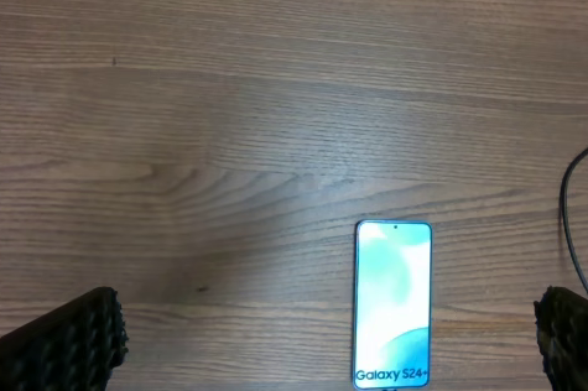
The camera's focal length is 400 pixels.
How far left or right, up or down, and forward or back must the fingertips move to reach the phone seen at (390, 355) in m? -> Right: 0.067 meters, down: 0.251 meters and forward: 0.191 meters.
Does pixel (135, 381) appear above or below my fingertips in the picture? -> Below.
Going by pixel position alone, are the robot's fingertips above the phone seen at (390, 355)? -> Yes.
